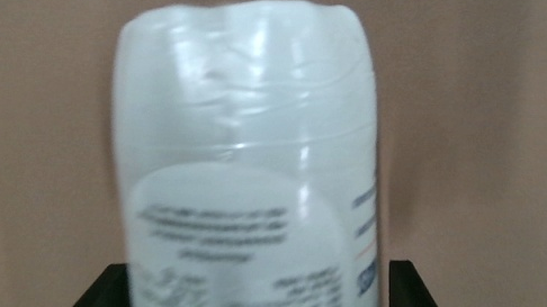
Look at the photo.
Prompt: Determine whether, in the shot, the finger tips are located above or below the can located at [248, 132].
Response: below

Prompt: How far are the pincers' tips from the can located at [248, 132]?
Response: roughly 3.2 inches

